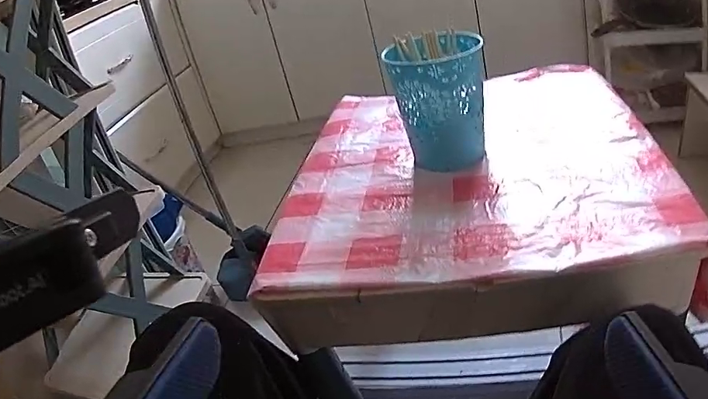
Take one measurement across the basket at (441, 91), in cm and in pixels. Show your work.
True span ≈ 10.7 cm
Opposite edges: (400, 112), (482, 96)
Span in pixels = √((482 − 400)² + (112 − 96)²) = 84 px
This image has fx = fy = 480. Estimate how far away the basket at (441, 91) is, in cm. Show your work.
Depth = focal length × true span ÷ span in pixels = 480 × 10.7 ÷ 84 = 61.1 cm
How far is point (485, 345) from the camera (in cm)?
89.0
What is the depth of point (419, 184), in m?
0.621
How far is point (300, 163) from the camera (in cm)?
169.1
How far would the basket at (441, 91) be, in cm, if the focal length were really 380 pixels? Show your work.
Depth = focal length × true span ÷ span in pixels = 380 × 10.7 ÷ 84 = 48.4 cm
